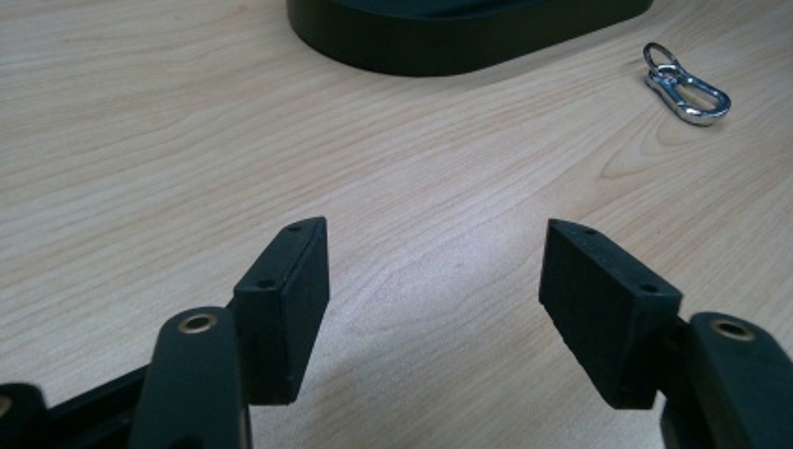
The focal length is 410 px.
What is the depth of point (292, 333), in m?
0.07
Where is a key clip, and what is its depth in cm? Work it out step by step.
Pixel: (668, 75)
Edges: (645, 61), (717, 117)
Size in pixels = √((717 - 645)² + (117 - 61)²) = 91 px
True size ≈ 5.0 cm
Depth = focal length × true size / size in pixels = 410 × 5.0 / 91 = 22.5 cm
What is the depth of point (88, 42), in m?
0.21
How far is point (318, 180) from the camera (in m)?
0.17
